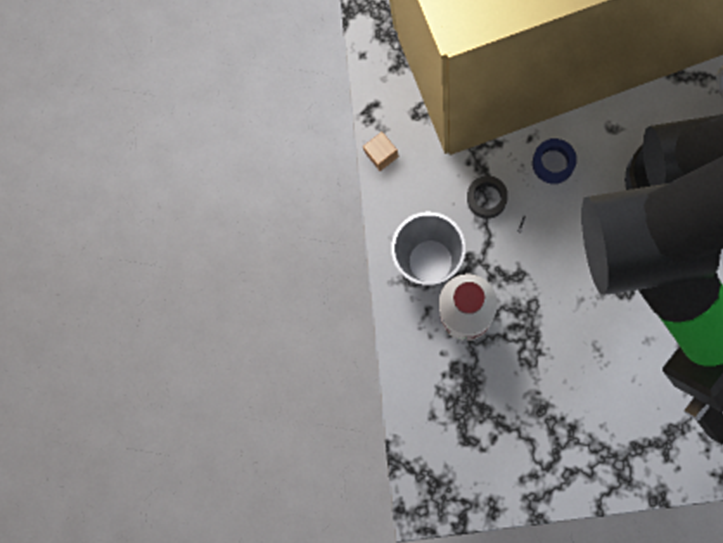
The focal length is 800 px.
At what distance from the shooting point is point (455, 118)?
82.8 centimetres

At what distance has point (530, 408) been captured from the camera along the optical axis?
889 millimetres

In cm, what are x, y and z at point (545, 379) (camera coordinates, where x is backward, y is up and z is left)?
(-89.2, -12.1, -20.8)

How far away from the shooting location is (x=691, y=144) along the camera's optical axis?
0.73 meters

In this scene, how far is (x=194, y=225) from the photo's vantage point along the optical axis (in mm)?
1628

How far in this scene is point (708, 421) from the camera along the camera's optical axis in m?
0.65

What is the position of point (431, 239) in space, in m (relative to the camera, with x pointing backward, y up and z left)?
(-0.924, 0.038, -0.082)

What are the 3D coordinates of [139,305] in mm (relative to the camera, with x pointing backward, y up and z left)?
(-1614, -63, 427)

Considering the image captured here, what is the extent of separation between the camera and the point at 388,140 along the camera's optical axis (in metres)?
0.93

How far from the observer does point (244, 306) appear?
5.216 ft

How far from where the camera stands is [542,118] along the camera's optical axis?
92.9 cm

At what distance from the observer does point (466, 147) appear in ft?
3.08
